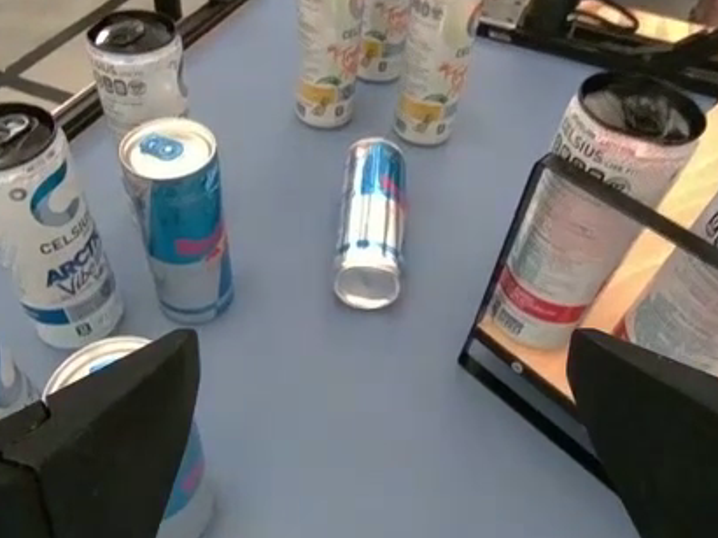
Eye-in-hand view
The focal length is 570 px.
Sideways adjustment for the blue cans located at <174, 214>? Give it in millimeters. Left by 98 millimeters.
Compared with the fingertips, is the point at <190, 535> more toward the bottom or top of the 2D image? Bottom.
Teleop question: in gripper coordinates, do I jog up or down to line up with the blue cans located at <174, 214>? Down.
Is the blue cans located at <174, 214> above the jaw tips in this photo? Yes.
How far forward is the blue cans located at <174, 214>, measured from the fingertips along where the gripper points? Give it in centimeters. Approximately 20.1 centimeters.
